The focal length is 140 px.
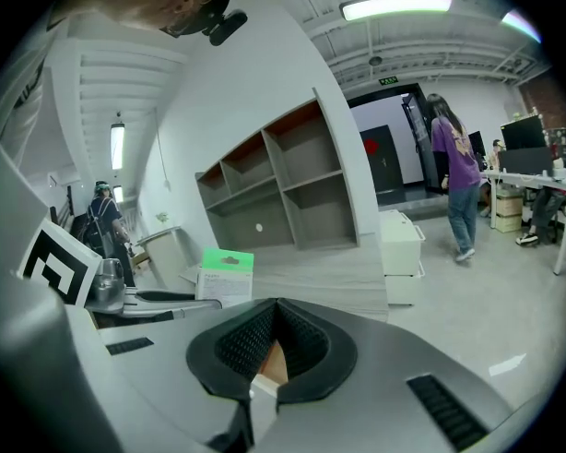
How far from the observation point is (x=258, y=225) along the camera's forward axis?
33.32 inches

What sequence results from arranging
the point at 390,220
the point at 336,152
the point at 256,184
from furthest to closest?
the point at 390,220 → the point at 256,184 → the point at 336,152

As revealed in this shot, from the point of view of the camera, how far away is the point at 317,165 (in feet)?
1.858

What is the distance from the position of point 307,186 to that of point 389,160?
4.685 m

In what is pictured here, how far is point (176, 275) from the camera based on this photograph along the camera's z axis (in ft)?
3.697

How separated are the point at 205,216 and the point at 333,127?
1.116m

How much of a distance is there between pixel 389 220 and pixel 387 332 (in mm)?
1336

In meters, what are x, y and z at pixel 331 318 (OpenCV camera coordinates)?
(0.030, 0.056, 0.073)

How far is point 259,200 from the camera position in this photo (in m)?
0.781

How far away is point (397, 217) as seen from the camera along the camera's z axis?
1.062 m

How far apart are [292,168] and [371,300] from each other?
23.20 inches

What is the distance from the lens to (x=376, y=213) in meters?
0.514

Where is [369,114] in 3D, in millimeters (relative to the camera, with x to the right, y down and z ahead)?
(2373, -3064, 2869)

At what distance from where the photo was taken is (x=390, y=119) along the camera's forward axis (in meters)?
2.596

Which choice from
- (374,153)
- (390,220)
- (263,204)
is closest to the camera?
(263,204)

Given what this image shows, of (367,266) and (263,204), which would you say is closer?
(367,266)

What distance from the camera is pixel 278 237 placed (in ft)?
2.611

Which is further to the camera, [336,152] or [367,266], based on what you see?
[336,152]

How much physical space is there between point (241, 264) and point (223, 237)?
2.864 feet

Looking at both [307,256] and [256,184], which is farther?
[256,184]

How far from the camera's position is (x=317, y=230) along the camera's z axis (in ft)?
2.172

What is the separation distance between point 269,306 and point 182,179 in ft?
4.939

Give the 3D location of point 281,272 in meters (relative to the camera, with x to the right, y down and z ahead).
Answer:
(-0.005, 0.159, 0.466)
